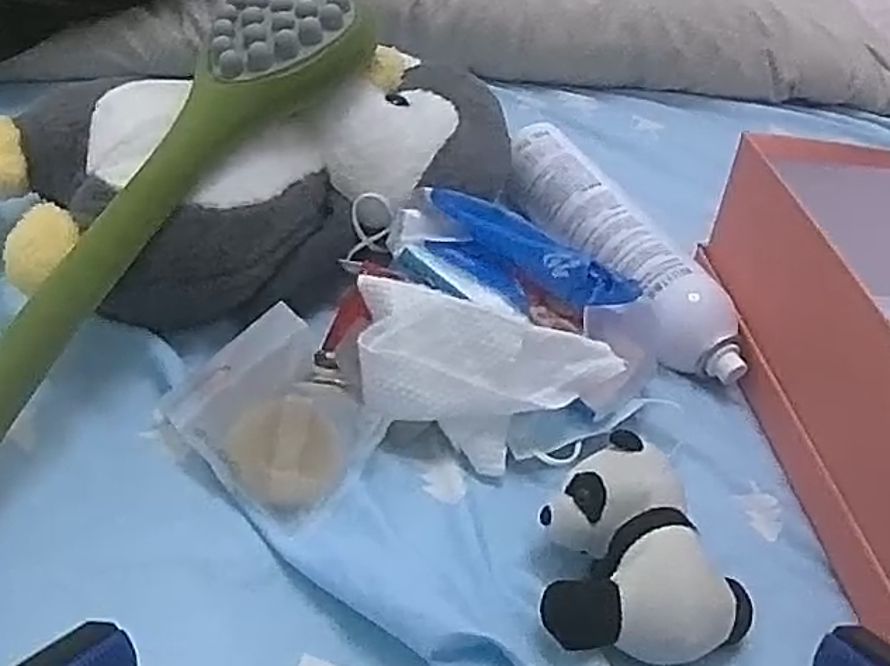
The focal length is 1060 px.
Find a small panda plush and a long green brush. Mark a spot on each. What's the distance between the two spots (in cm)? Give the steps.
Small panda plush: pixel (647, 596), depth ≈ 42.8 cm
Long green brush: pixel (287, 37), depth ≈ 54.5 cm
Difference across the image ≈ 32.7 cm
Depth difference = 54.5 − 42.8 = 11.7 cm
Total distance = √(difference across the image² + depth difference²) = √(32.7² + 11.7²) = 34.7 cm
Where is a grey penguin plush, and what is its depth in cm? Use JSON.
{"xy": [265, 228], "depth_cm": 54.6}
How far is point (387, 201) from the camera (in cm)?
59.0
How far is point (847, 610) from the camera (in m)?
0.497
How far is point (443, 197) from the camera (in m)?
0.579
